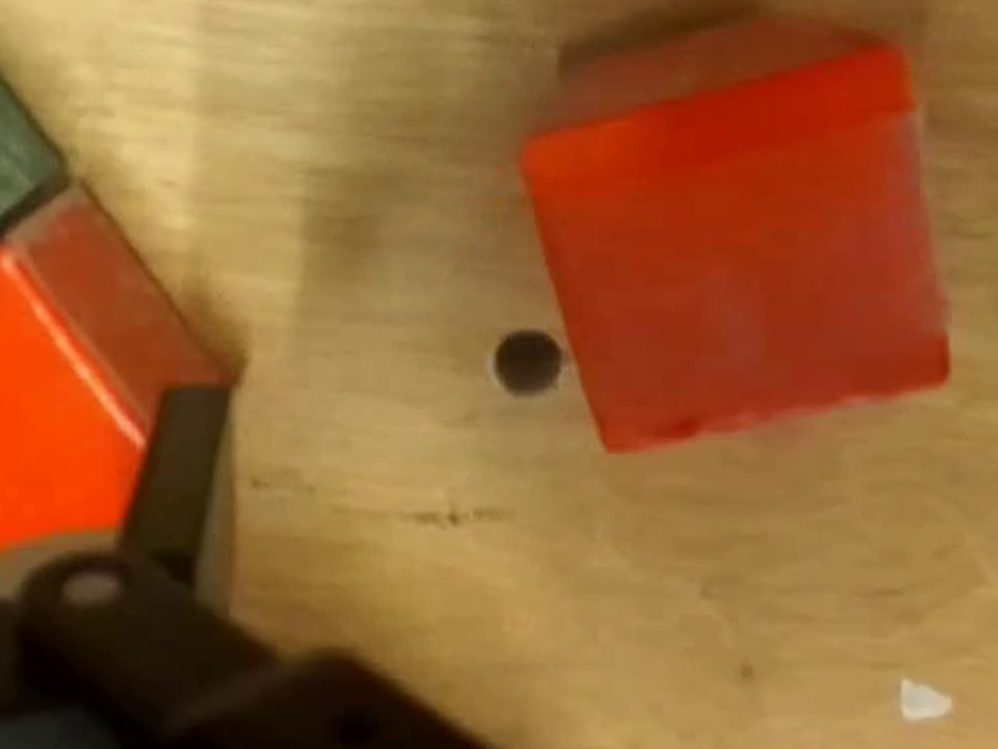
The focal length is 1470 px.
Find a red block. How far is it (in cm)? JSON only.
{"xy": [725, 141], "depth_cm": 15.5}
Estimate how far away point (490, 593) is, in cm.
21.5
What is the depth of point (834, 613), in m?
0.209
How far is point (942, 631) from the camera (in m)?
0.208
